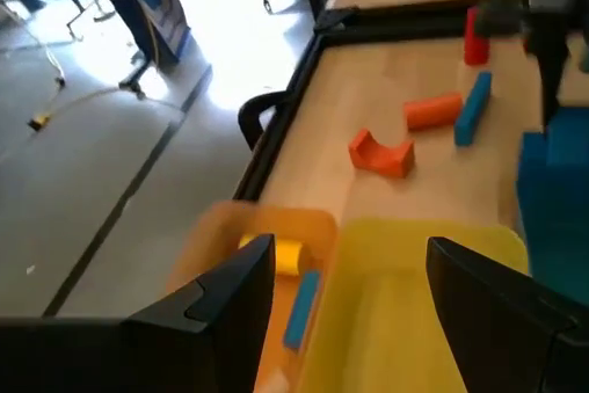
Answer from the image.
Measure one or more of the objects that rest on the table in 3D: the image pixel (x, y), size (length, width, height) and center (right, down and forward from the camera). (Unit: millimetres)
1. orange arch block: [365, 153], [62, 31, 30], [91, -41, 387] mm
2. orange cylinder block: [420, 115], [59, 21, 27], [151, -89, 403] mm

